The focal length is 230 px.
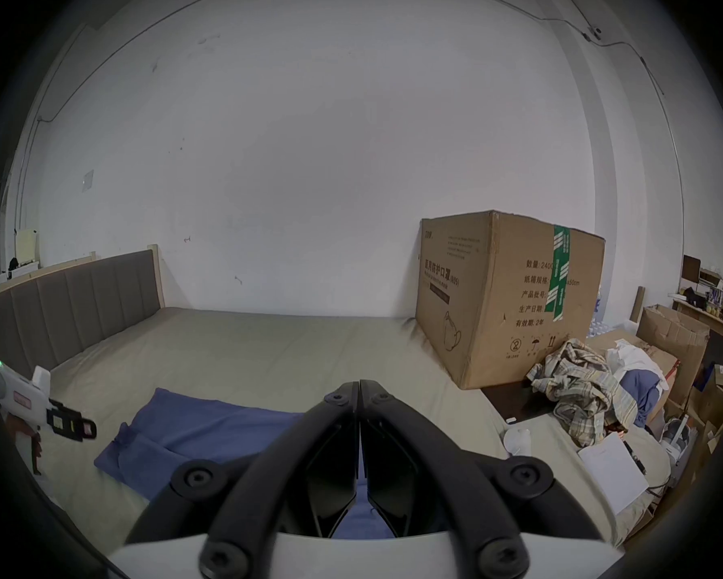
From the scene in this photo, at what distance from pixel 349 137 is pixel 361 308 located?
84.9 centimetres

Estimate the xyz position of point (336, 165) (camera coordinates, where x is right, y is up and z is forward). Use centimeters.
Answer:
(-11.9, 58.0, 97.6)

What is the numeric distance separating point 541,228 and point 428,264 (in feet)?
1.739

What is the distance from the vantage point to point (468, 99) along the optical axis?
87.3 centimetres

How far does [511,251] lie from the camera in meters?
0.487

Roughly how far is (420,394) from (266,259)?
917 mm

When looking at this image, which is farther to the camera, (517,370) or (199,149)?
(199,149)

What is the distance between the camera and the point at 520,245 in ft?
1.586

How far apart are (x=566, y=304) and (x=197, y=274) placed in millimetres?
1668

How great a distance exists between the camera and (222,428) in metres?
0.392

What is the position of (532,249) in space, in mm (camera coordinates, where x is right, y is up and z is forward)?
(444, 103, 485)

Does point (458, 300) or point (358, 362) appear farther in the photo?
point (358, 362)

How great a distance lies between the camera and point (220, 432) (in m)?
0.379

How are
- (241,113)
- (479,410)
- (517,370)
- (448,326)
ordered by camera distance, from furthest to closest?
1. (241,113)
2. (448,326)
3. (517,370)
4. (479,410)

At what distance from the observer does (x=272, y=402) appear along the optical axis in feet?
1.685

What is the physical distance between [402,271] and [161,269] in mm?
1436

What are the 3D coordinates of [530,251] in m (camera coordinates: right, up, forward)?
(0.438, 0.096, 0.487)

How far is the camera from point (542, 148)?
0.925m

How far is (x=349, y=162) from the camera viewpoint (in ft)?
3.189

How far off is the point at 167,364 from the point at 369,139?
1.251m

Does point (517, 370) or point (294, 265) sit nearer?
point (517, 370)

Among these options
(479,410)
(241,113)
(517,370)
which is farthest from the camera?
(241,113)

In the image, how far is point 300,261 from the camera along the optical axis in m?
1.085
